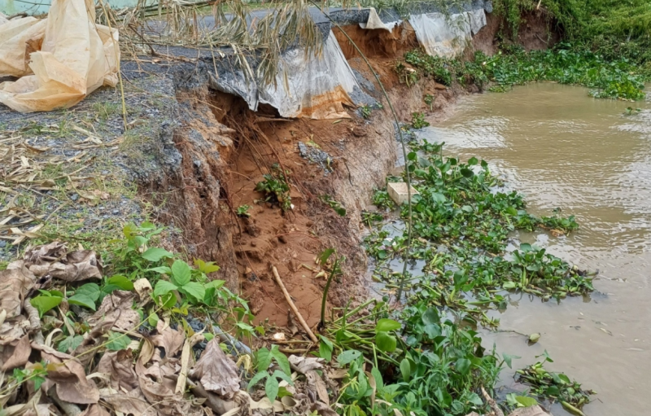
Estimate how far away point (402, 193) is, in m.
5.684
